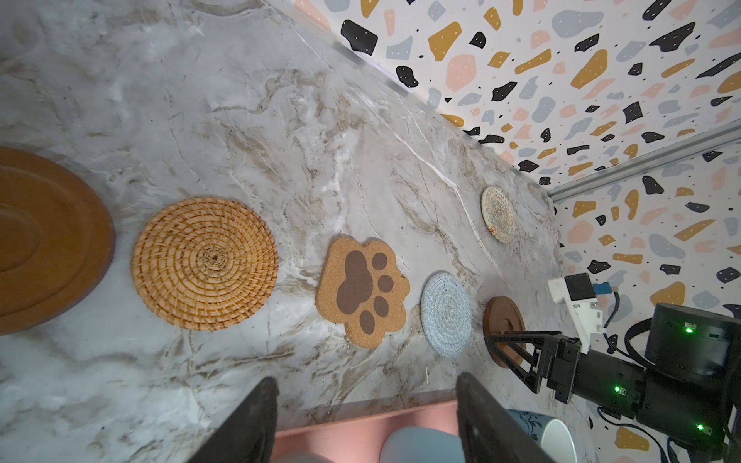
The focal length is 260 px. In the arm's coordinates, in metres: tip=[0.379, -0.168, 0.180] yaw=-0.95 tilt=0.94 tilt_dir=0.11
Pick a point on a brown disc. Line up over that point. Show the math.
Brown disc: pixel (58, 237)
Going straight down, the gripper lands at: (253, 360)
Offset right in the image ≈ -0.134 m
Offset up in the image ≈ 0.077 m
Image right, in the arm's axes = (cos(yaw), sin(yaw)) = (cos(-0.95), sin(-0.95)) = (0.582, -0.813)
Image up, in the arm's axes = (-sin(yaw), cos(yaw)) = (0.813, 0.582)
Move = offset right × image right + offset up × image up = -0.134 × (0.582, -0.813) + 0.077 × (0.813, 0.582) = (-0.015, 0.154) m
Target = tip + move = (0.379, -0.168) + (-0.015, 0.154) = (0.364, -0.014) m
Distance to move = √((-0.015)² + 0.154²) = 0.155 m
Lined up already (within 0.02 m)? 0.155 ≥ 0.02, so no
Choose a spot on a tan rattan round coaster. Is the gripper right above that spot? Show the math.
Tan rattan round coaster: pixel (204, 259)
Going straight down, the gripper lands at: (253, 360)
Offset right in the image ≈ -0.050 m
Offset up in the image ≈ 0.076 m
Image right, in the arm's axes = (cos(yaw), sin(yaw)) = (cos(-0.95), sin(-0.95)) = (0.582, -0.813)
Image up, in the arm's axes = (-sin(yaw), cos(yaw)) = (0.813, 0.582)
Move = offset right × image right + offset up × image up = -0.050 × (0.582, -0.813) + 0.076 × (0.813, 0.582) = (0.033, 0.085) m
Target = tip + move = (0.379, -0.168) + (0.033, 0.085) = (0.412, -0.083) m
Distance to move = √(0.033² + 0.085²) = 0.091 m
Lined up (within 0.02 m)? 0.091 ≥ 0.02, so no
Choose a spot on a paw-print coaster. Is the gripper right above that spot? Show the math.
Paw-print coaster: pixel (364, 286)
Going straight down, the gripper lands at: (253, 360)
Offset right in the image ≈ 0.109 m
Offset up in the image ≈ 0.068 m
Image right, in the arm's axes = (cos(yaw), sin(yaw)) = (cos(-0.95), sin(-0.95)) = (0.582, -0.813)
Image up, in the arm's axes = (-sin(yaw), cos(yaw)) = (0.813, 0.582)
Move = offset right × image right + offset up × image up = 0.109 × (0.582, -0.813) + 0.068 × (0.813, 0.582) = (0.119, -0.049) m
Target = tip + move = (0.379, -0.168) + (0.119, -0.049) = (0.498, -0.217) m
Distance to move = √(0.119² + (-0.049)²) = 0.129 m
Lined up (within 0.02 m)? 0.129 ≥ 0.02, so no
